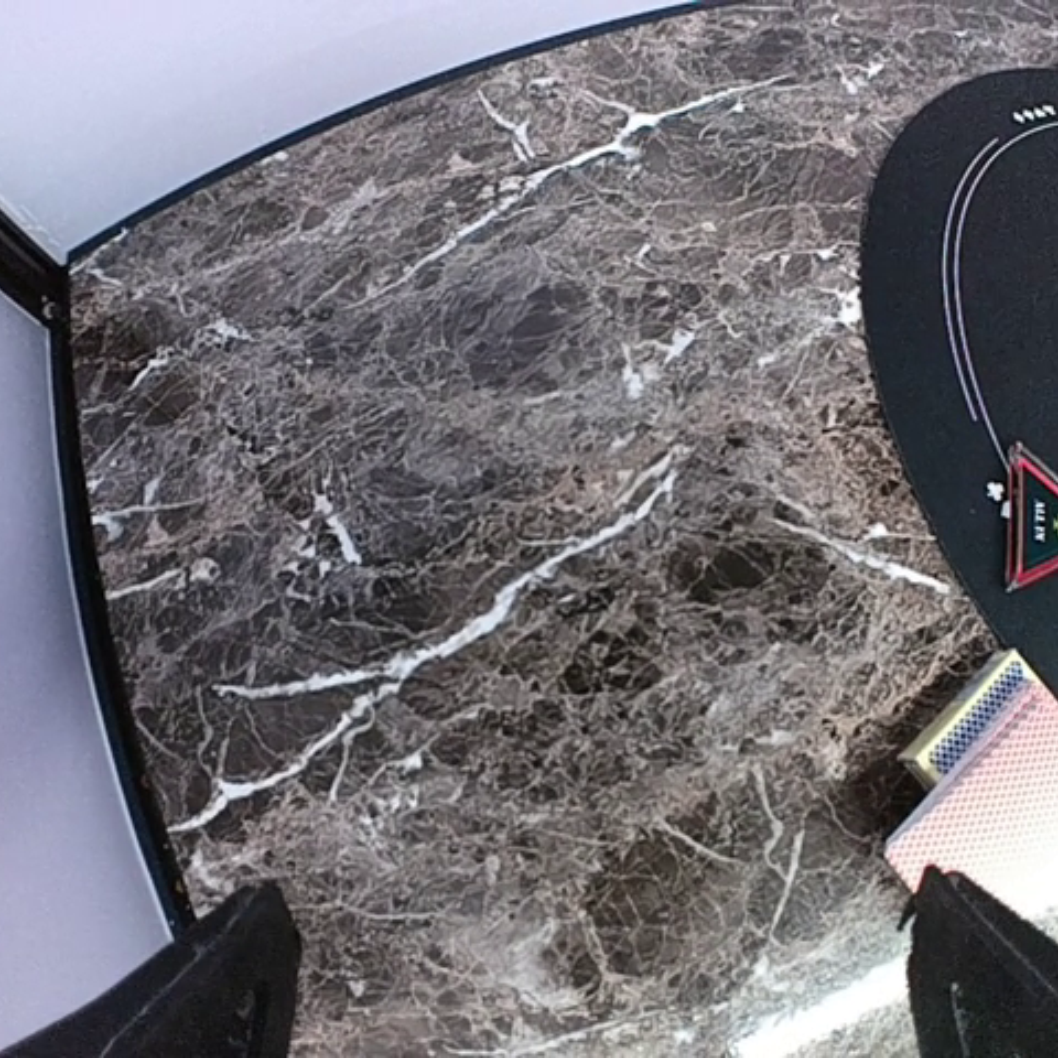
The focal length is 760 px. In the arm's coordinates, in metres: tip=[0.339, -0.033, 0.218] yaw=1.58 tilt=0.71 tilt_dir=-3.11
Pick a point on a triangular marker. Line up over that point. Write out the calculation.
Triangular marker: at (1056, 527)
Spot straight below the gripper: (613, 816)
Error right in the image ≈ 0.210 m
Error up in the image ≈ 0.113 m
Image right, in the arm's axes = (cos(yaw), sin(yaw)) = (cos(1.58), sin(1.58)) = (-0.009, 1.000)
Image up, in the arm's axes = (-sin(yaw), cos(yaw)) = (-1.000, -0.009)
Move = error right * image right + error up * image up = 0.210 * (-0.009, 1.000) + 0.113 * (-1.000, -0.009) = (-0.115, 0.209) m
New position = tip + move = (0.339, -0.033) + (-0.115, 0.209) = (0.224, 0.176) m
Distance to move = sqrt((-0.115)^2 + 0.209^2) = 0.239 m
Already lined up (within 0.02 m)? 0.239 >= 0.02, so no
